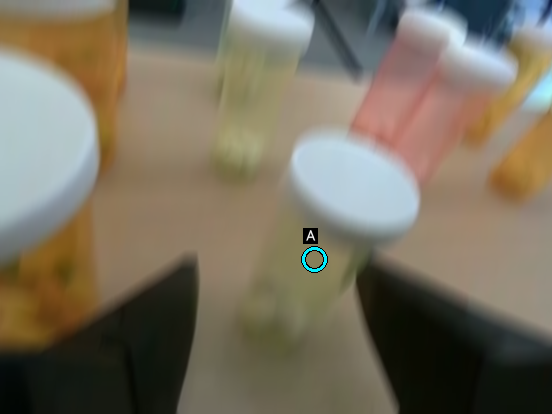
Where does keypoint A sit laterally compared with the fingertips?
0.5 cm to the right.
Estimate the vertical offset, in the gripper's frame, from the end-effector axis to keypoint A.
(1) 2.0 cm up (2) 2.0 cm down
(1) 2.0 cm up
